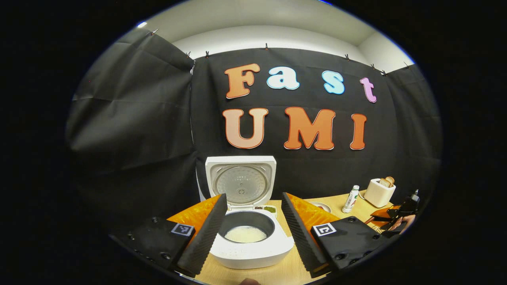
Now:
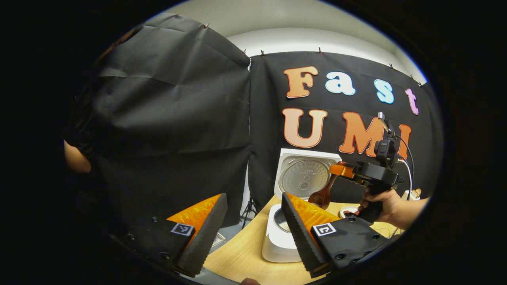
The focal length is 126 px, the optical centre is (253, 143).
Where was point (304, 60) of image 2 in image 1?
[247, 58]
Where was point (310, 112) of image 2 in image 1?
[250, 111]
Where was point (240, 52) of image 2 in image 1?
[183, 55]
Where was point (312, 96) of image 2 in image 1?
[252, 95]
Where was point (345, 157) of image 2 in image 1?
[291, 153]
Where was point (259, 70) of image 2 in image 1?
[201, 72]
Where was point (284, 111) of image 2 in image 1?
[224, 112]
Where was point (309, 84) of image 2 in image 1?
[250, 82]
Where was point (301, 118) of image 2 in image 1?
[241, 119]
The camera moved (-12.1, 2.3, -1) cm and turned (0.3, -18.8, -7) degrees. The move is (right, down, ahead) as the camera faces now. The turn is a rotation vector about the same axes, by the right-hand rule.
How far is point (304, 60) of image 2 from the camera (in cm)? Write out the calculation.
Same point in image 1: (247, 58)
Lens distortion: too large to triangulate
Estimated depth ≈ 77.8 cm
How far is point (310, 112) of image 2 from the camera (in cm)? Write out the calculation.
Same point in image 1: (250, 111)
Lens distortion: too large to triangulate
Estimated depth ≈ 80.0 cm
